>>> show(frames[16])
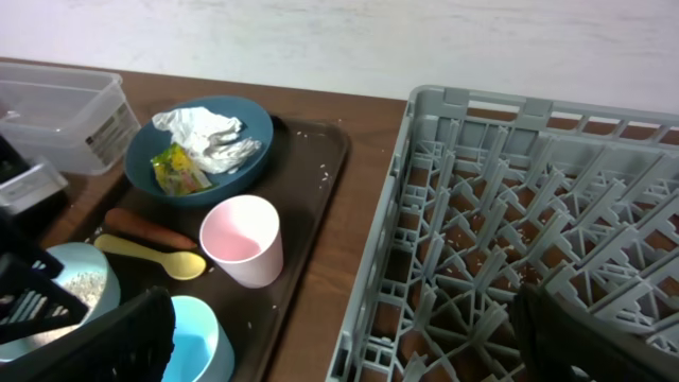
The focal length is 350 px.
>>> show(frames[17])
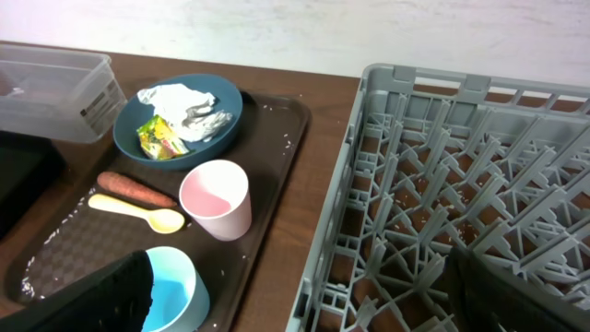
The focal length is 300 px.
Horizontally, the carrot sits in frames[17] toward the left.
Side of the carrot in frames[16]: left.
